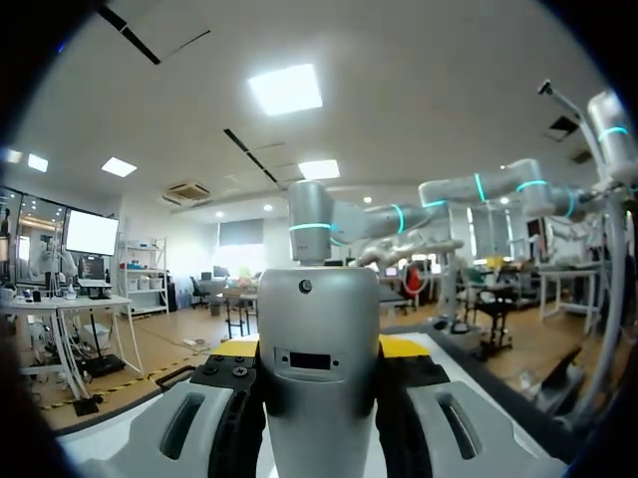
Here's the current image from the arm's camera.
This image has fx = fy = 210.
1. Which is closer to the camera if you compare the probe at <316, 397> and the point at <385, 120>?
The probe at <316, 397> is closer.
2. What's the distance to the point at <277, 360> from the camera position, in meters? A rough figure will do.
I'd say 0.07 m.
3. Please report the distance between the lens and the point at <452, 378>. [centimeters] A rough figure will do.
Roughly 31 cm from the viewpoint.
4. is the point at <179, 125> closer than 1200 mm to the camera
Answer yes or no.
no
